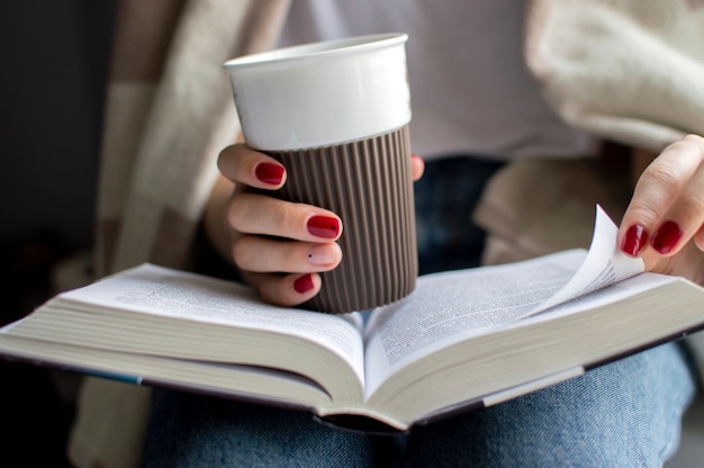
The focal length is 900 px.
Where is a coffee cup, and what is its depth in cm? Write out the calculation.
Position in the image: (341, 153)
Edge pixels: (305, 45), (388, 302)
Span in pixels = √((388 − 305)² + (302 − 45)²) = 270 px
Actual span ≈ 12.8 cm
Distance = focal length × actual span ÷ span in pixels = 900 × 12.8 ÷ 270 = 42.7 cm
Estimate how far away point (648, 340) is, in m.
0.380
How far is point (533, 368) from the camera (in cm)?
38.7
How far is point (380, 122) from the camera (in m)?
0.427
